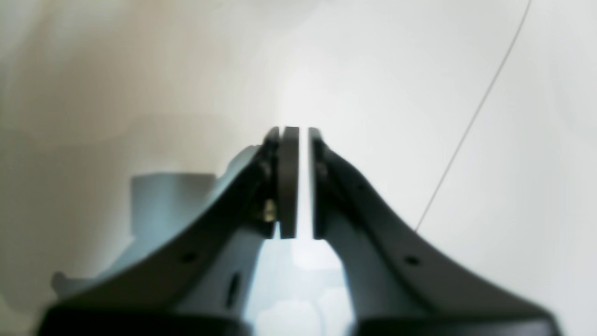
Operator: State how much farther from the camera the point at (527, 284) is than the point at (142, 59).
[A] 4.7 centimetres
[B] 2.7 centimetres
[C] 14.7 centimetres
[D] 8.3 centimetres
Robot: [D] 8.3 centimetres
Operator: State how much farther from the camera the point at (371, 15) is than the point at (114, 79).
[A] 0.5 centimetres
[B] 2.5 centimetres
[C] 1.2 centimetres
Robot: [B] 2.5 centimetres
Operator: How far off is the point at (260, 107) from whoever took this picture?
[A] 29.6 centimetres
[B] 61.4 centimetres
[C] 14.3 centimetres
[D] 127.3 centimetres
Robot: [C] 14.3 centimetres
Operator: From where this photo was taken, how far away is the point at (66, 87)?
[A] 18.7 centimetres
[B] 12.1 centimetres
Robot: [B] 12.1 centimetres
